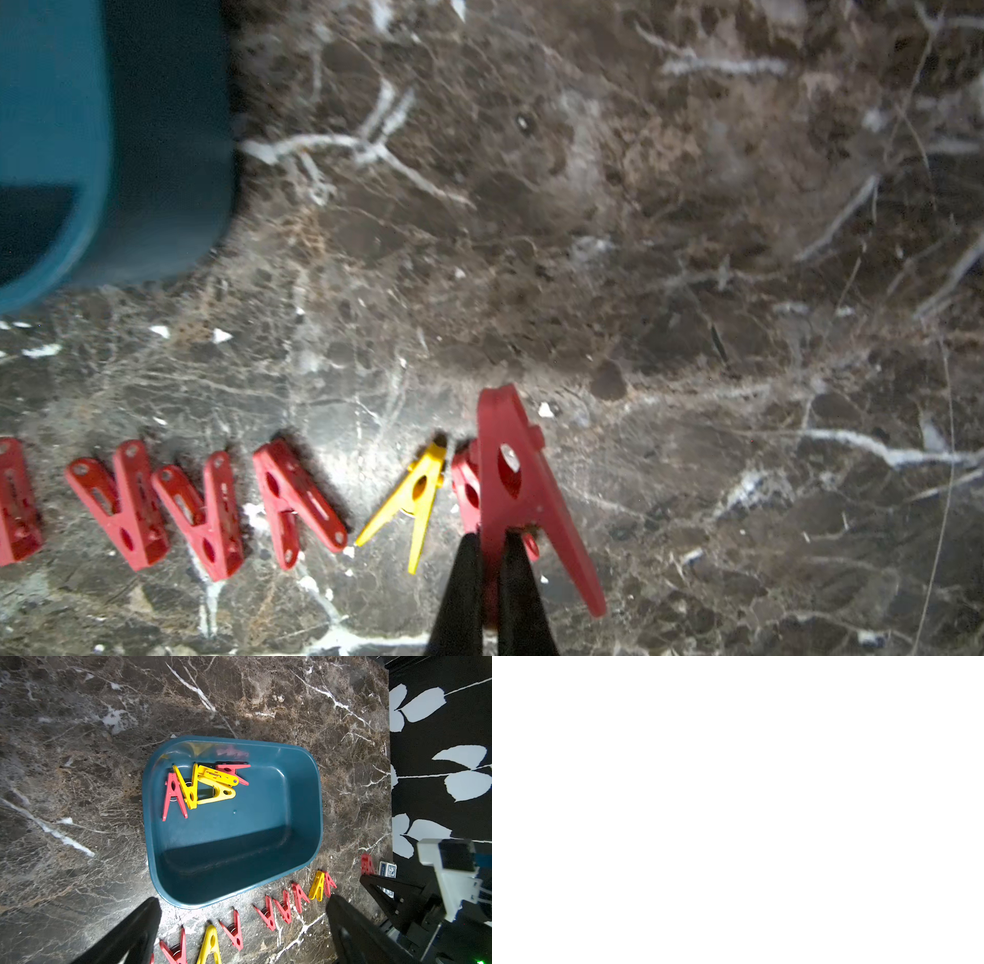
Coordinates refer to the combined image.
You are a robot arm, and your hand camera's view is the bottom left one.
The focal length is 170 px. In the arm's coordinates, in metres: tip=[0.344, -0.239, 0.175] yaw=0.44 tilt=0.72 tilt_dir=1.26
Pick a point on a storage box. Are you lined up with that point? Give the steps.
Storage box: at (226, 858)
Going straight down, the gripper lands at: (182, 850)
Error right in the image: about 0.062 m
Error up in the image: about -0.018 m
Image right, in the arm's axes = (cos(yaw), sin(yaw)) = (cos(0.44), sin(0.44)) = (0.905, 0.426)
Image up, in the arm's axes = (-sin(yaw), cos(yaw)) = (-0.426, 0.905)
Move = error right * image right + error up * image up = 0.062 * (0.905, 0.426) + (-0.018) * (-0.426, 0.905) = (0.064, 0.010) m
Goal = tip + move = (0.344, -0.239) + (0.064, 0.010) = (0.408, -0.229) m
Distance to move = sqrt(0.064^2 + 0.010^2) = 0.065 m
Lined up (within 0.02 m)? 0.065 >= 0.02, so no
